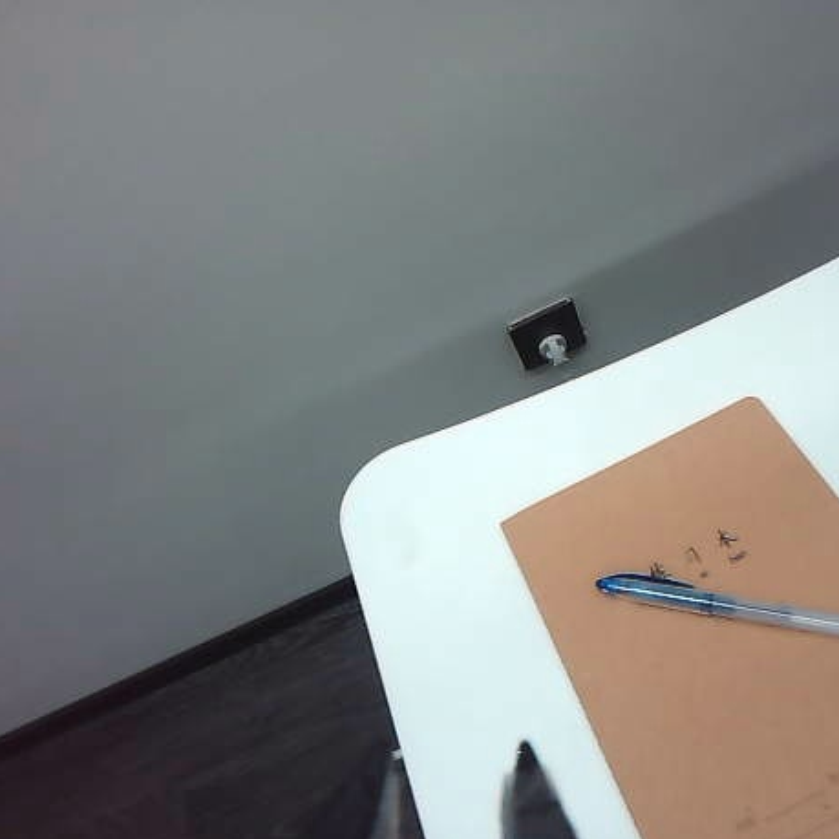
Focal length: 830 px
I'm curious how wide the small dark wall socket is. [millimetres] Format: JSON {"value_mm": 85}
